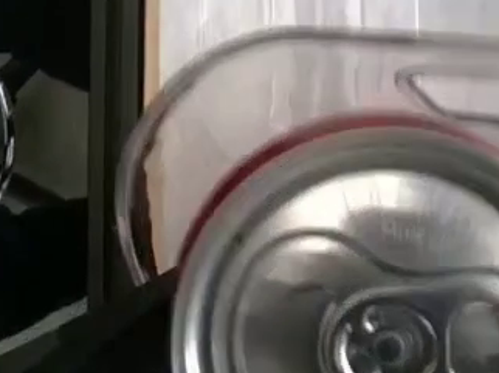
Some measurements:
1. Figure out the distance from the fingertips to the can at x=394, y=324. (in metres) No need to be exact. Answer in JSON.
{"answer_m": 0.03}
